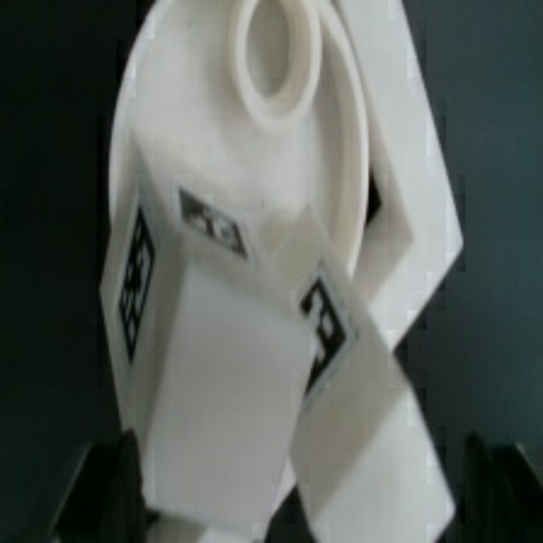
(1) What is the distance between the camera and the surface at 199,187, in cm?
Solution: It's roughly 13.1 cm from the lens.
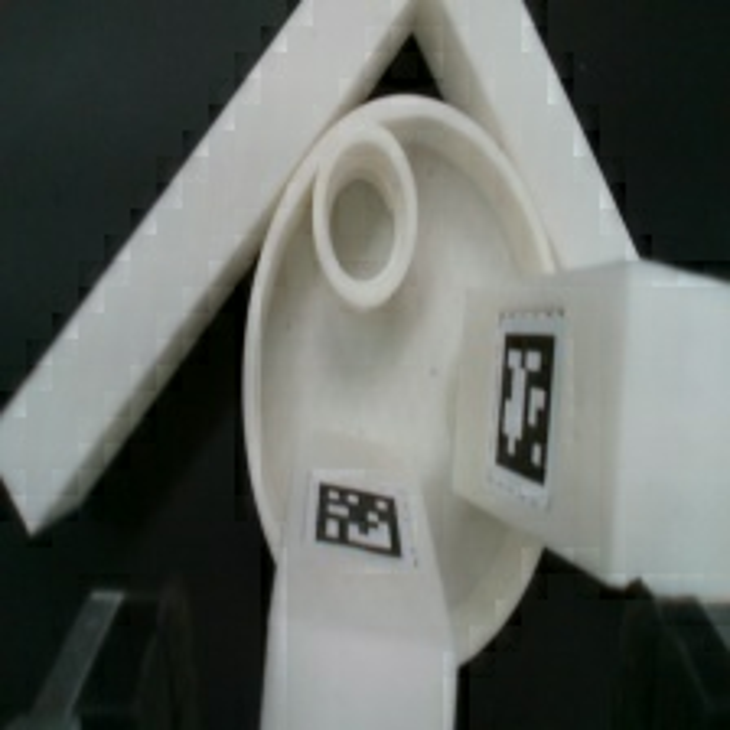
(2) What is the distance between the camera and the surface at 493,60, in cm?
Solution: It's roughly 16.2 cm from the lens.
